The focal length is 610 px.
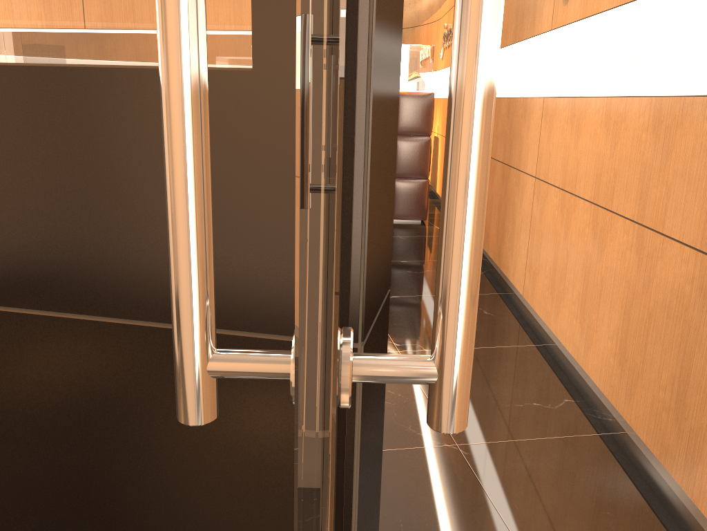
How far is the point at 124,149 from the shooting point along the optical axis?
1204 mm

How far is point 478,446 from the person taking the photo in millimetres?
2596

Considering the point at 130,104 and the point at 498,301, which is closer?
the point at 130,104

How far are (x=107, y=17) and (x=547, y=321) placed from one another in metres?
3.16

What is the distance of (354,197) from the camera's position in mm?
1139

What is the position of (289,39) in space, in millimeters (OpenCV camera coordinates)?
(-114, -401, 1089)

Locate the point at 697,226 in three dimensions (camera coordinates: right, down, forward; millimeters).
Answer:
(1193, -135, 2123)

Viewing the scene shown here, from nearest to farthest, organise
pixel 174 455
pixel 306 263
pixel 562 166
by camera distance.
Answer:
pixel 306 263, pixel 174 455, pixel 562 166

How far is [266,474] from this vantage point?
133 cm

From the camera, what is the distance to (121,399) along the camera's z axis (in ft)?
4.45

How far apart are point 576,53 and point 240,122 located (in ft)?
9.21

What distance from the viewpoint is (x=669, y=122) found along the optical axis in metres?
2.34

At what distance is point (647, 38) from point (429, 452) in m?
1.94

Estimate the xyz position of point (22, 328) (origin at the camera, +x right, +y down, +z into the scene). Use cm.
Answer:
(-74, 14, 136)

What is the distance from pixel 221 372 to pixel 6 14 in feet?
3.81

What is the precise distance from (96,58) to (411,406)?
7.16 ft

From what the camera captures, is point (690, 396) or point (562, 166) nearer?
point (690, 396)

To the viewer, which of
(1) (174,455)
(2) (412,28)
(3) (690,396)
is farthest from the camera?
(2) (412,28)

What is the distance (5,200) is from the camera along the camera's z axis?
1.29 meters

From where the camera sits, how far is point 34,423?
56.0 inches

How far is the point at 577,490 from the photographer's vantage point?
2.32m

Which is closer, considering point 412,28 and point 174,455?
point 174,455

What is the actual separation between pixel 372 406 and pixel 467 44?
1207mm
